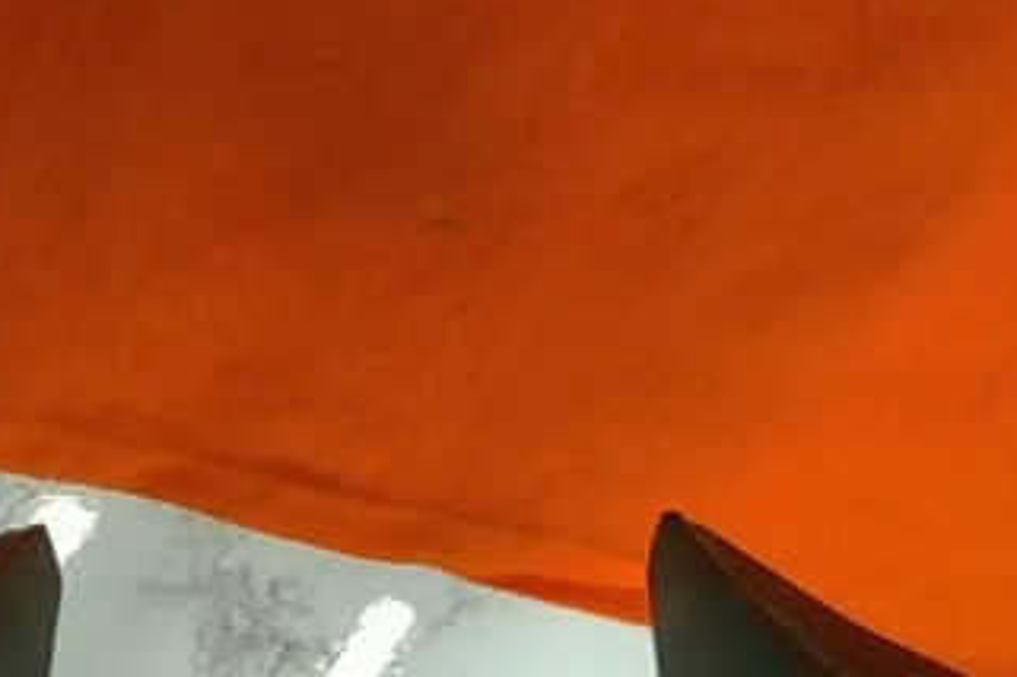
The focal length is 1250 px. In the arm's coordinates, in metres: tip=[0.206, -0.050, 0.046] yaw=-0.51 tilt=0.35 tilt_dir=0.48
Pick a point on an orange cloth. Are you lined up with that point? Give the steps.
Orange cloth: pixel (456, 103)
Where the gripper would land: (295, 386)
Error right in the image ≈ 0.021 m
Error up in the image ≈ 0.042 m
Image right, in the arm's axes = (cos(yaw), sin(yaw)) = (cos(-0.51), sin(-0.51)) = (0.873, -0.488)
Image up, in the arm's axes = (-sin(yaw), cos(yaw)) = (0.488, 0.873)
Move = error right × image right + error up × image up = 0.021 × (0.873, -0.488) + 0.042 × (0.488, 0.873) = (0.039, 0.026) m
Goal = tip + move = (0.206, -0.050) + (0.039, 0.026) = (0.245, -0.024) m
Distance to move = √(0.039² + 0.026²) = 0.047 m
Lined up (within 0.02 m)? 0.047 ≥ 0.02, so no
